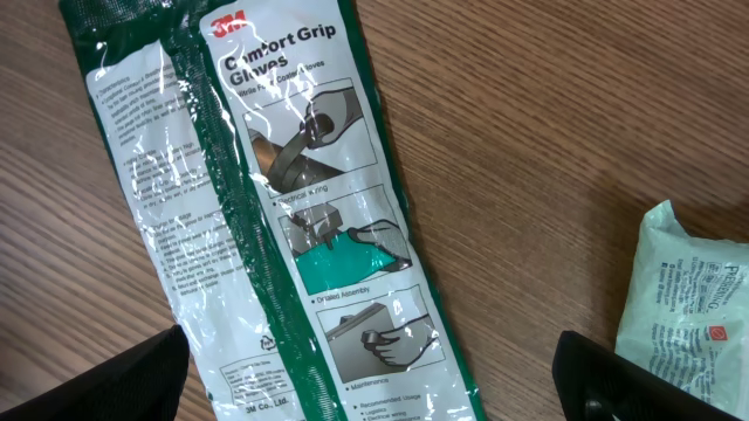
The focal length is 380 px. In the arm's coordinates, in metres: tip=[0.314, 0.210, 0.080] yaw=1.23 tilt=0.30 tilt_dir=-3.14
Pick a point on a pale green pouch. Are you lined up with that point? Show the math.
Pale green pouch: at (685, 305)
Where the gripper would land: (389, 260)
Error right in the image: about 0.114 m
Error up in the image: about -0.008 m
Image right, in the arm's axes = (cos(yaw), sin(yaw)) = (cos(1.23), sin(1.23)) = (0.334, 0.942)
Image up, in the arm's axes = (-sin(yaw), cos(yaw)) = (-0.942, 0.334)
Move = error right * image right + error up * image up = 0.114 * (0.334, 0.942) + (-0.008) * (-0.942, 0.334) = (0.046, 0.105) m
Target = tip + move = (0.314, 0.210) + (0.046, 0.105) = (0.360, 0.315) m
Distance to move = sqrt(0.046^2 + 0.105^2) = 0.115 m
Lined up (within 0.02 m)? 0.115 >= 0.02, so no
